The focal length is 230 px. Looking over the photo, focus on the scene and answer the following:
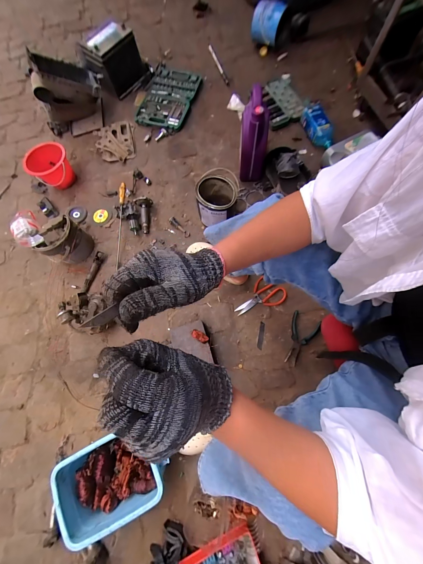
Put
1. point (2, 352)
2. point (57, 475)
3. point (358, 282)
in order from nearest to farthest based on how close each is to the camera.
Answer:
point (358, 282) → point (57, 475) → point (2, 352)

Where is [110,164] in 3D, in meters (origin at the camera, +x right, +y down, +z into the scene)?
(-0.451, -0.522, 1.007)

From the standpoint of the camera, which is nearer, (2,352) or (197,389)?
(197,389)

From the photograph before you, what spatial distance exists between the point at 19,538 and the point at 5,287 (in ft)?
2.582

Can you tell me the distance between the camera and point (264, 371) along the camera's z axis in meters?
0.757

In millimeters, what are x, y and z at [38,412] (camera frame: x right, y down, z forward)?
(-589, 444, 772)

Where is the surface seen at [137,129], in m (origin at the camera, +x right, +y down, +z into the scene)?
(-0.338, -0.703, 1.041)

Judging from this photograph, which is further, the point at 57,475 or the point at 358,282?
the point at 57,475

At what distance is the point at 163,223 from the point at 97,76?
735mm

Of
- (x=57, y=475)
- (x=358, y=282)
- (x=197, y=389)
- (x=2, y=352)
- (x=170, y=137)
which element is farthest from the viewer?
(x=170, y=137)

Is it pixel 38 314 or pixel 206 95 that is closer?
pixel 38 314

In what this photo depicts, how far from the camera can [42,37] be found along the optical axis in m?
1.138

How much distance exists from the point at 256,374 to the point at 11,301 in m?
0.936

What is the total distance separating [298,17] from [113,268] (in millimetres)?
1596

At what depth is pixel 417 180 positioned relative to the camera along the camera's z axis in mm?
201

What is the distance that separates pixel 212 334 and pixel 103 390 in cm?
42.7

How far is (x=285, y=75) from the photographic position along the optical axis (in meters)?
1.097

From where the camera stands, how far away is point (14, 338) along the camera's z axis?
32.51 inches

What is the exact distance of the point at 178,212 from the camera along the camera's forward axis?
0.934m

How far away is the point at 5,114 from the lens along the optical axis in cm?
105.6

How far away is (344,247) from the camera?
0.361 metres

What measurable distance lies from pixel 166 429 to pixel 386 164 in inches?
11.91

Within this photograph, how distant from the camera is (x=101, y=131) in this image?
3.356 ft
